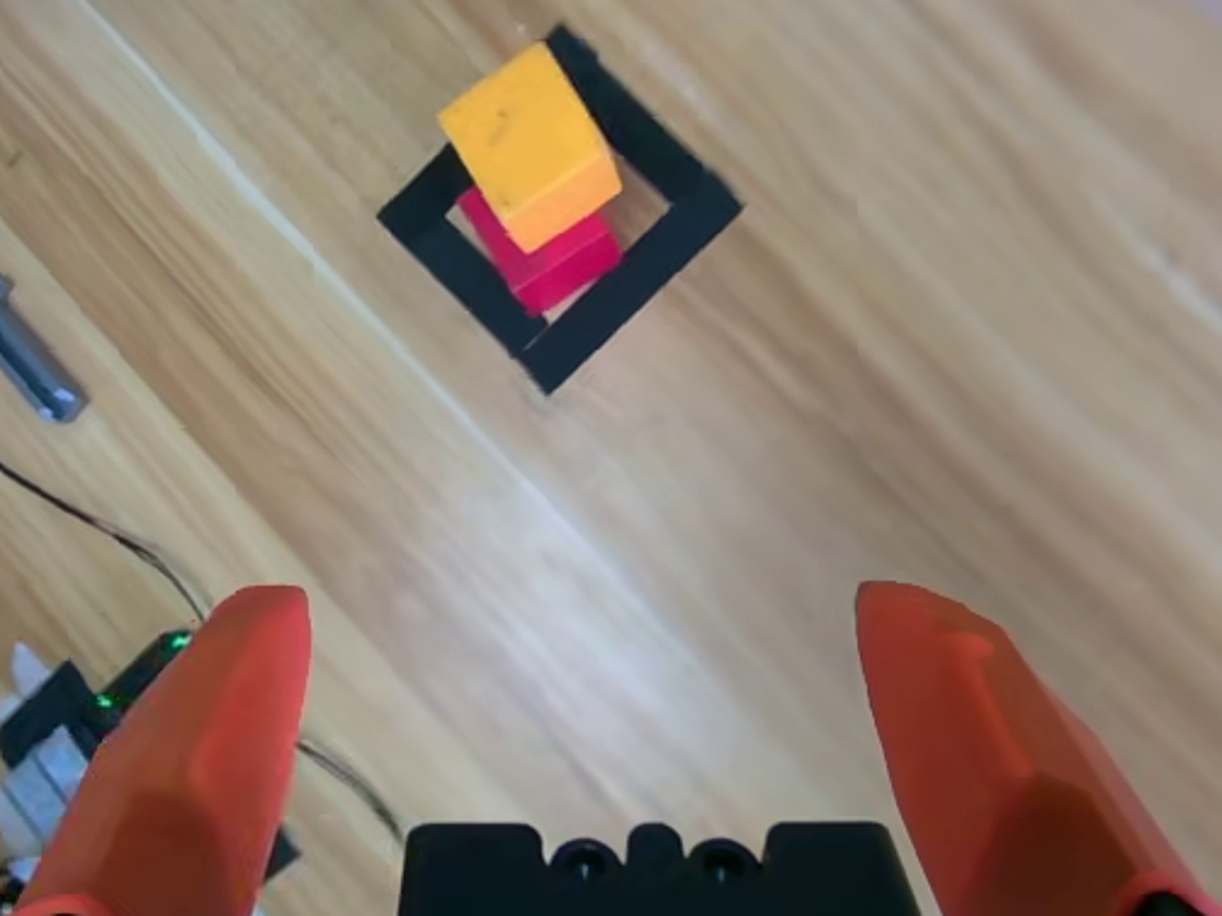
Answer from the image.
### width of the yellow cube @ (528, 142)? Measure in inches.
1.5

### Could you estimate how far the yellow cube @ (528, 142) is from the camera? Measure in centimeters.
28.8

